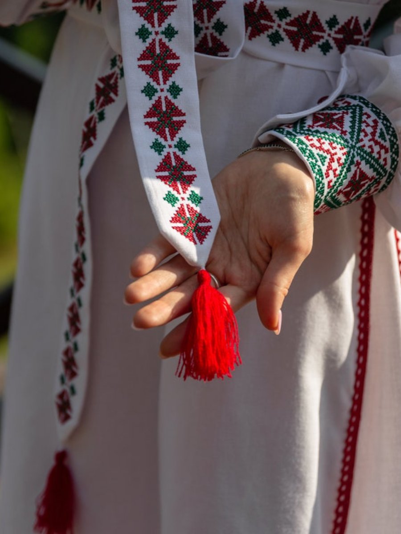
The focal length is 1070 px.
1. Estimate the physical length of the red tassel located at (209, 335) from the picture. Tell me briefly.
About 0.078 m, I think.
2. Tell me the width of the red tassel located at (209, 335) in the real world. Tell me briefly.
Around 0.038 m across.
